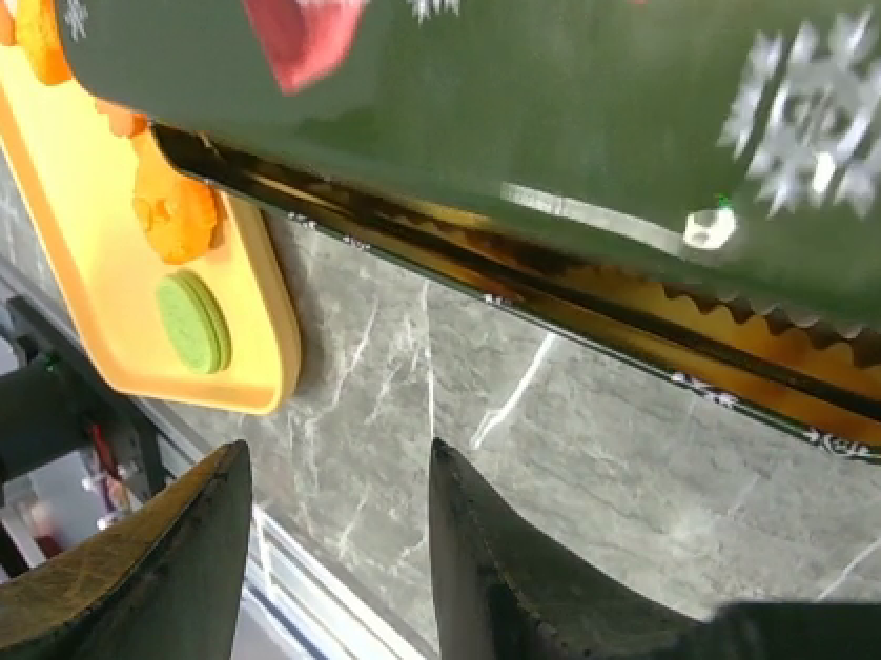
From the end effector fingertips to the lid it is 0.096 m.
